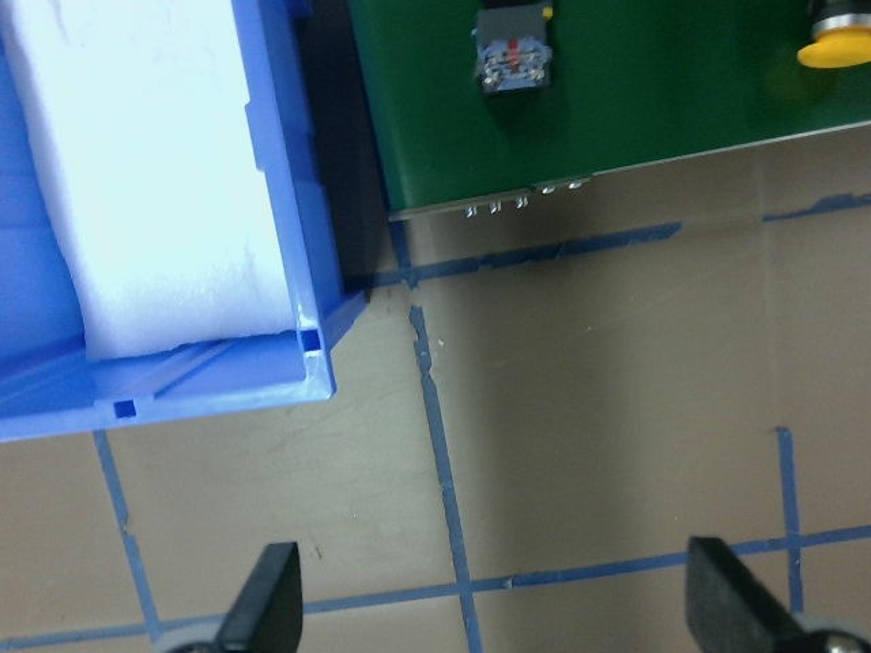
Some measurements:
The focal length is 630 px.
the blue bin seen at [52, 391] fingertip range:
298 mm.
